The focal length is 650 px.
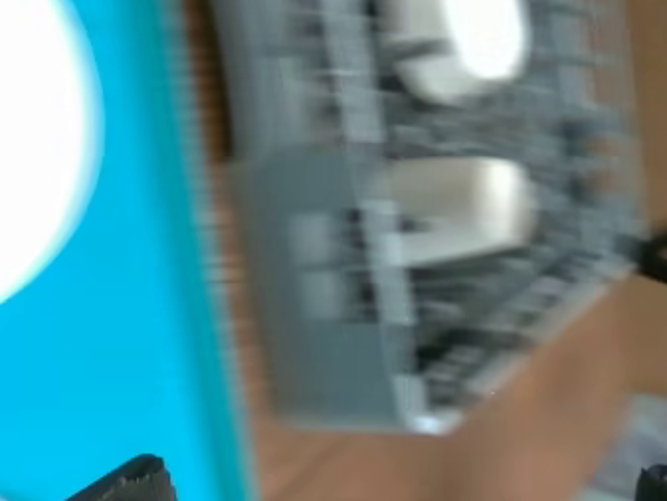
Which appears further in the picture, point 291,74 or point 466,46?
point 466,46

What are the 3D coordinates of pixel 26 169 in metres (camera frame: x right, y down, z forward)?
(-0.130, -0.035, 0.291)

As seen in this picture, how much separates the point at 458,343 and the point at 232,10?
0.919ft

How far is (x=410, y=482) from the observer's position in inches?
20.17

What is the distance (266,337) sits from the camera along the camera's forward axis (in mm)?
392

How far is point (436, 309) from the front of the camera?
0.520m

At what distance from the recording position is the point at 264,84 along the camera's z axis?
0.352 m

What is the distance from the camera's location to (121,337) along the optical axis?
1.072ft

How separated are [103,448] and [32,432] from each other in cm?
3.5

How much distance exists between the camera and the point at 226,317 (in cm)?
38.1

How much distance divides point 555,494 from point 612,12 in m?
0.681

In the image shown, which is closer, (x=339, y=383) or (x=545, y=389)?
(x=339, y=383)

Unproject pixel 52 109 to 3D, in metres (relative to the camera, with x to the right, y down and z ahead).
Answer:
(-0.122, -0.062, 0.298)

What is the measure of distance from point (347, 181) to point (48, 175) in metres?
0.136

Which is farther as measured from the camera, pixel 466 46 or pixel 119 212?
pixel 466 46

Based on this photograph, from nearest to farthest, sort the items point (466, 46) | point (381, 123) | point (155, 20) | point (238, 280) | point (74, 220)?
point (74, 220), point (155, 20), point (238, 280), point (466, 46), point (381, 123)

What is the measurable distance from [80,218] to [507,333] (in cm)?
31.0

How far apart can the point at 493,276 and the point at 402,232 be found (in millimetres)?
176

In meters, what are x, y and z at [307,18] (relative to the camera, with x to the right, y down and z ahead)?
(-0.012, -0.119, 0.336)

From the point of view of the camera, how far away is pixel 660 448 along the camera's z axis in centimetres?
96.5

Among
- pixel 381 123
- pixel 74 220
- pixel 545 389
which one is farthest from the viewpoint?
pixel 545 389

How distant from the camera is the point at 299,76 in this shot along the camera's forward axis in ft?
1.132

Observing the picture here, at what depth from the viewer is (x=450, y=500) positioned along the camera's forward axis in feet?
1.819
